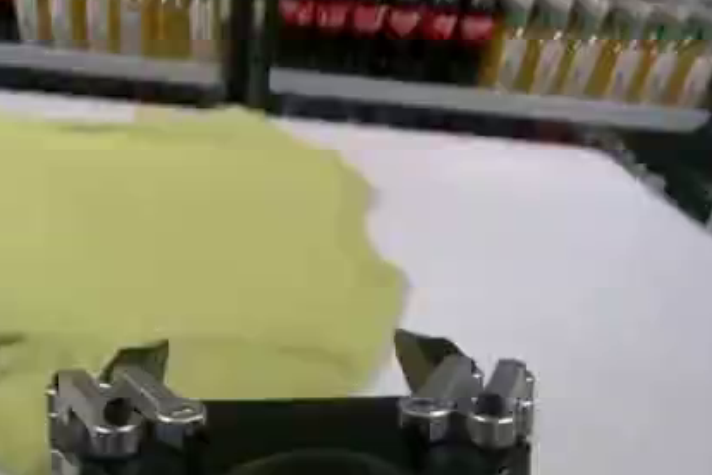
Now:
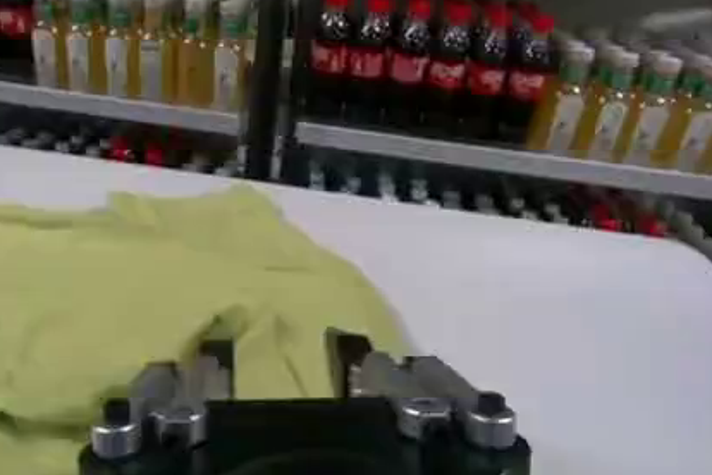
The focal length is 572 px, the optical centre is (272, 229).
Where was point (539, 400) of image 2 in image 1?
[478, 249]
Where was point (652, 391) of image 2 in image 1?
[562, 242]
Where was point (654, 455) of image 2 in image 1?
[558, 277]
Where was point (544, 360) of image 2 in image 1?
[483, 226]
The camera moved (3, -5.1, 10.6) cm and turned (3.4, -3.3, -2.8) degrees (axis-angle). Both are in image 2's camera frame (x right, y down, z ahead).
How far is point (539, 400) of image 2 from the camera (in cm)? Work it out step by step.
In image 1: (478, 249)
Lens distortion: small
Corrected for the turn = (478, 249) rotated by (-3.4, 3.3, 2.8) degrees = (515, 295)
Disparity in y = 295 − 400 = -105 px
Pixels from centre = 295 − 229 = 66 px
Depth = (focal length × move down − pixels from centre × move ahead) ÷ disparity = (572 × (-5.1) − 66 × 10.6) ÷ (-105) = (-2917.2 − 699.6) ÷ (-105) = -3616.8 ÷ (-105) = 34.4 cm
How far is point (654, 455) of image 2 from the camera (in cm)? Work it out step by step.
In image 1: (558, 277)
Lens distortion: small
Corrected for the turn = (558, 277) rotated by (-3.4, 3.3, 2.8) degrees = (599, 329)
Disparity in y = 329 − 455 = -126 px
Pixels from centre = 329 − 229 = 100 px
Depth = (focal length × move down − pixels from centre × move ahead) ÷ disparity = (572 × (-5.1) − 100 × 10.6) ÷ (-126) = (-2917.2 − 1060) ÷ (-126) = -3977.2 ÷ (-126) = 31.6 cm
